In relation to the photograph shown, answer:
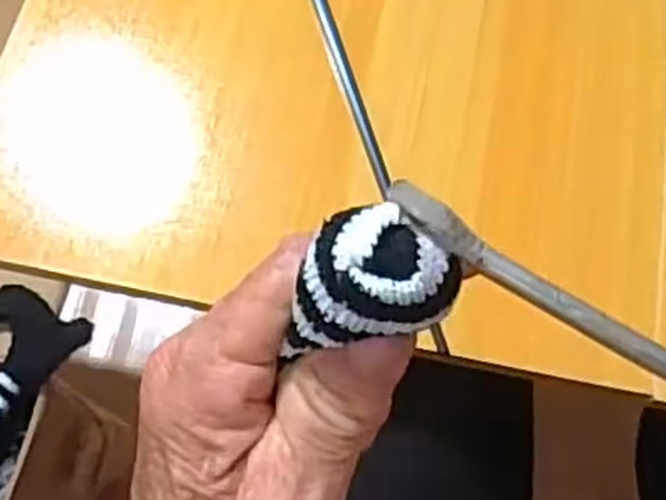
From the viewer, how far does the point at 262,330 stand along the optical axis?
0.215 metres

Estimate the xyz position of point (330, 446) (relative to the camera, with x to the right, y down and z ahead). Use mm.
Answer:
(-1, 45, 218)

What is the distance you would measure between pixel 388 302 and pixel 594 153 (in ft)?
0.761

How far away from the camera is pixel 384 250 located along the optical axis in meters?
0.187

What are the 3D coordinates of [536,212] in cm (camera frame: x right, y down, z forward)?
(8.5, -1.6, 38.0)

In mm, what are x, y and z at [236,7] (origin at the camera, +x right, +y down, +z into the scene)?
(-45, -113, 414)

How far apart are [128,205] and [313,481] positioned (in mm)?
199

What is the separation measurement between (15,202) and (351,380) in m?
0.213

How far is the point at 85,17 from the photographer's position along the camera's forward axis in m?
0.408

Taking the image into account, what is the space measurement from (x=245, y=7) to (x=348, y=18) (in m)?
0.048

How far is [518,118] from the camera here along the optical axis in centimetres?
39.5

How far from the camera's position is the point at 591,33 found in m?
0.409

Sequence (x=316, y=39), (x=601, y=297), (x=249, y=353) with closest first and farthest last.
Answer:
(x=249, y=353) → (x=601, y=297) → (x=316, y=39)

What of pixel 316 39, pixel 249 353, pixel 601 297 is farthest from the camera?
pixel 316 39

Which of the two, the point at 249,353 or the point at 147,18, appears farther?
the point at 147,18

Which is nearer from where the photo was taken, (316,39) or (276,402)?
(276,402)

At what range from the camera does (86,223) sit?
37.9 cm

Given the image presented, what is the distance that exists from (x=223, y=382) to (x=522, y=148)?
21.8 centimetres

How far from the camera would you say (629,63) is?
404mm

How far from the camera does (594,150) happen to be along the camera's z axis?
389mm

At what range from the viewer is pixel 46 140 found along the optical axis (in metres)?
0.386

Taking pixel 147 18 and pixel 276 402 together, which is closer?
pixel 276 402

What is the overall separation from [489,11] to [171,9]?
0.148 metres
